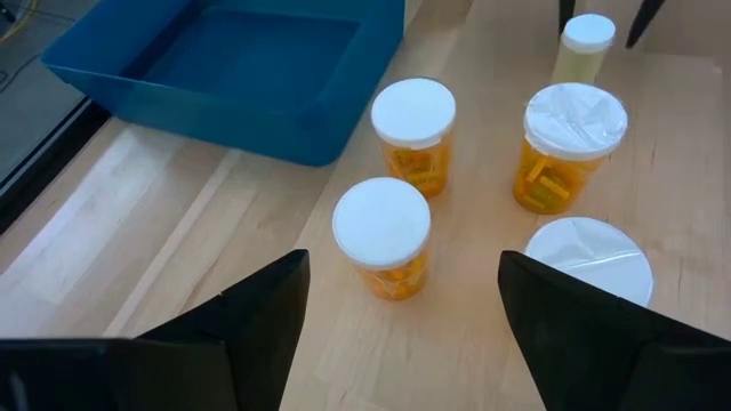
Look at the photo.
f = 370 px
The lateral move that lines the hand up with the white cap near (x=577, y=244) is 7.3 cm right.
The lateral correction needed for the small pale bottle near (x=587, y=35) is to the right.
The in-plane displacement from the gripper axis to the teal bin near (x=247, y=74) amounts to 12.5 cm left and 5.6 cm up.
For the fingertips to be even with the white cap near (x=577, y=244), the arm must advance 3.6 cm.
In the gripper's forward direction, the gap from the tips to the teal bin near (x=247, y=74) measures 27.0 cm.
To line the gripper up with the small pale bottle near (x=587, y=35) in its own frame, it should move 11.8 cm right and 7.8 cm up.
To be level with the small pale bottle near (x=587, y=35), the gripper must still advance 14.0 cm.
